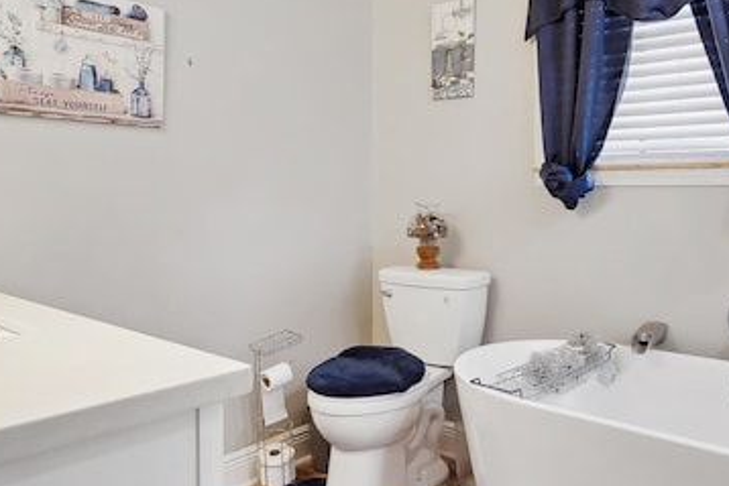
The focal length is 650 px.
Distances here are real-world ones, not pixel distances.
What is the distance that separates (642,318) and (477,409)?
2.84 feet

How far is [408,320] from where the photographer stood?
261cm

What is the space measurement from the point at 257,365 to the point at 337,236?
0.66 meters

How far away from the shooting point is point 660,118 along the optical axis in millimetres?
2251

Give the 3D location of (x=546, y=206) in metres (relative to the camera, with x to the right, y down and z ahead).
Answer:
(0.70, -0.15, 2.51)

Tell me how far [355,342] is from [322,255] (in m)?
0.47

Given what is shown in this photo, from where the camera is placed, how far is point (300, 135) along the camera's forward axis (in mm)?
2717

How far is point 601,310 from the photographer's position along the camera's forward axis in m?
2.39

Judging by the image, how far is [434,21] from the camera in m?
2.76

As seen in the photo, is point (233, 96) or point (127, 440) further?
point (233, 96)

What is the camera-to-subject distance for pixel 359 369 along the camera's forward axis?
2284 mm

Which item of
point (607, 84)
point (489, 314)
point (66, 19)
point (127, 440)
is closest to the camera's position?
point (127, 440)

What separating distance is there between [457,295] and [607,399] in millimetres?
640

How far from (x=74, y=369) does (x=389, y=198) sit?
7.40 ft

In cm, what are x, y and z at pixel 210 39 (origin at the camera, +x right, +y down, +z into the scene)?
(-57, -76, 237)

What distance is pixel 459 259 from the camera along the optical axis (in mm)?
2783

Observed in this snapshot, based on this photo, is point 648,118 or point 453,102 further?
point 453,102

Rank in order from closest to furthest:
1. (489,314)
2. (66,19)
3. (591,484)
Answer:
(591,484) → (66,19) → (489,314)

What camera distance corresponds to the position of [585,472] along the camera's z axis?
5.20ft

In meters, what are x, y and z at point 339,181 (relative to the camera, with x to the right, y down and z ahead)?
(-0.11, -0.28, 2.91)

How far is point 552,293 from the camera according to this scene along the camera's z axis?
2516 millimetres

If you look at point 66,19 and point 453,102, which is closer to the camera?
point 66,19

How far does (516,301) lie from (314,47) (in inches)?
53.6
